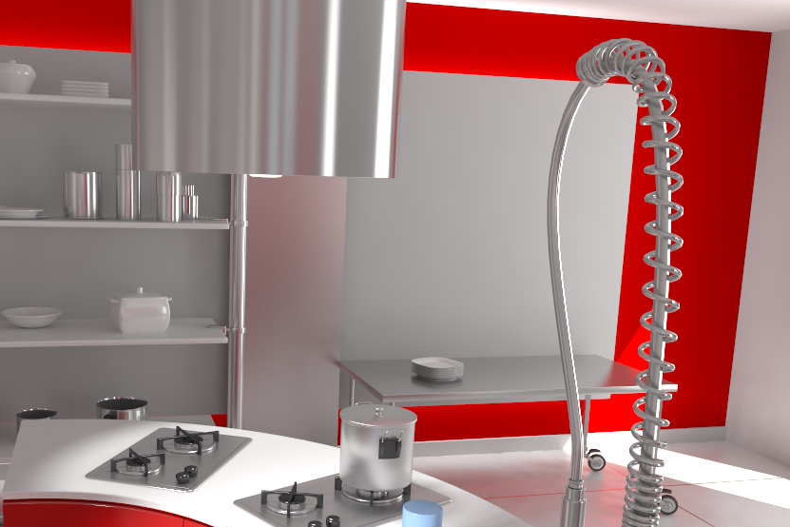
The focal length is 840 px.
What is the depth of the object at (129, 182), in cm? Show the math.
Edges: (127, 144), (128, 220)
Actual size ≈ 33.8 cm
Size in pixels = sqrt((128 - 127)^2 + (220 - 144)^2) = 76 px
Depth = focal length * actual size / size in pixels = 840 * 33.8 / 76 = 373.6 cm
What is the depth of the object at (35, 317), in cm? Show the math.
Edges: (1, 313), (61, 313)
Actual size ≈ 27.9 cm
Size in pixels = 61 - 1 = 60 px
Depth = focal length * actual size / size in pixels = 840 * 27.9 / 60 = 390.6 cm
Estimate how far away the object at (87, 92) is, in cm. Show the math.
Edges: (61, 91), (108, 94)
Actual size ≈ 20.9 cm
Size in pixels = sqrt((108 - 61)^2 + (94 - 91)^2) = 47 px
Depth = focal length * actual size / size in pixels = 840 * 20.9 / 47 = 373.5 cm
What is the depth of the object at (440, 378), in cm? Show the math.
Edges: (414, 375), (461, 376)
Actual size ≈ 23.6 cm
Size in pixels = sqrt((461 - 414)^2 + (376 - 375)^2) = 47 px
Depth = focal length * actual size / size in pixels = 840 * 23.6 / 47 = 421.8 cm
